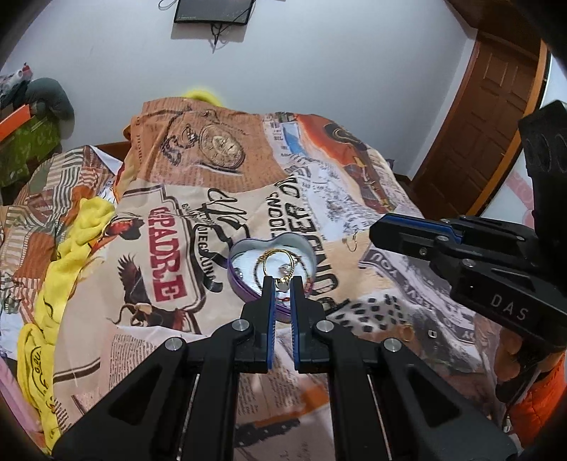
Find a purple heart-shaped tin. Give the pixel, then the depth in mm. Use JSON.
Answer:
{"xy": [247, 246], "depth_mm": 245}

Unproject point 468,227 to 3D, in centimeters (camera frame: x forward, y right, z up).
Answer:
(10.5, 12.1, 0.1)

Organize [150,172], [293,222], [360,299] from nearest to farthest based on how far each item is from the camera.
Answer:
1. [360,299]
2. [293,222]
3. [150,172]

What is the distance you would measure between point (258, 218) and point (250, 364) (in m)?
0.244

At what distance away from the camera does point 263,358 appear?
0.066 m

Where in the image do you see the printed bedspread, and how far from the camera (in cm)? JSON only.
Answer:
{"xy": [170, 220], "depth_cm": 26.0}

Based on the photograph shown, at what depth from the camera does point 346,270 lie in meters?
0.266

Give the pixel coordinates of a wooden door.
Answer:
(489, 124)

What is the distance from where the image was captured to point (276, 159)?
57.3 cm

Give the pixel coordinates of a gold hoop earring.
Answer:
(278, 264)

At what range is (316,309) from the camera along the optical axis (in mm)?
91

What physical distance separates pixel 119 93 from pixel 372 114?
5.804 ft

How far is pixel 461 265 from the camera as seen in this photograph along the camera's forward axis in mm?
71

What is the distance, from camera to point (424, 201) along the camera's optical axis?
5.989 feet

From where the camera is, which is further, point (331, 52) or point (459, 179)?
point (459, 179)

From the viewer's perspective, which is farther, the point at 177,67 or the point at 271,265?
the point at 177,67

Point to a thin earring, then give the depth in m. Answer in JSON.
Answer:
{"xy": [353, 245], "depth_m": 0.296}

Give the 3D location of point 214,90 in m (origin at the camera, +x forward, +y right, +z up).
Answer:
(1.043, -0.408, 0.808)

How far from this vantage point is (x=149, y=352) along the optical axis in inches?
5.87

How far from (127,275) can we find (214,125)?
1.451ft

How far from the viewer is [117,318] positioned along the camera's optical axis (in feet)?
0.535

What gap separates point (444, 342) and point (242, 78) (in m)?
1.396

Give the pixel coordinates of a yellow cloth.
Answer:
(71,248)
